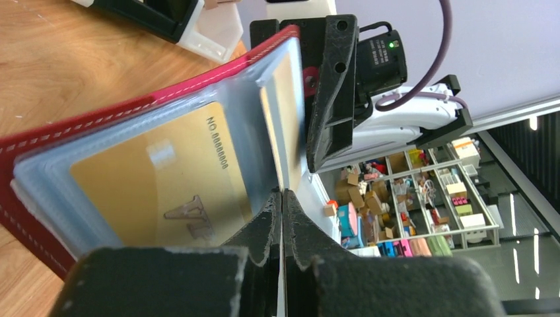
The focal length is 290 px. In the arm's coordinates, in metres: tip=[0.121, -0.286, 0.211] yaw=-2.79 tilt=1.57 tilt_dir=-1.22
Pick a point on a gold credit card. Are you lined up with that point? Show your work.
Gold credit card: at (166, 174)
Going straight down, the gripper lands at: (58, 258)
Error right in the picture ~ -0.055 m, after correcting for the viewing angle (in raw pixels, the point is right of the landing spot)
Error up in the picture ~ -0.015 m, after correcting for the viewing angle (in raw pixels, the point is above the landing spot)
Picture right, in the arm's axes = (cos(yaw), sin(yaw)) = (cos(-2.79), sin(-2.79)) = (-0.939, -0.344)
Picture up, in the arm's axes = (-sin(yaw), cos(yaw)) = (0.344, -0.939)
Move = error right * picture right + error up * picture up = -0.055 * (-0.939, -0.344) + (-0.015) * (0.344, -0.939) = (0.046, 0.033) m
Goal = tip + move = (0.121, -0.286) + (0.046, 0.033) = (0.167, -0.253) m
Length of the move = sqrt(0.046**2 + 0.033**2) = 0.057 m
Lined up (within 0.02 m)? 0.057 >= 0.02, so no
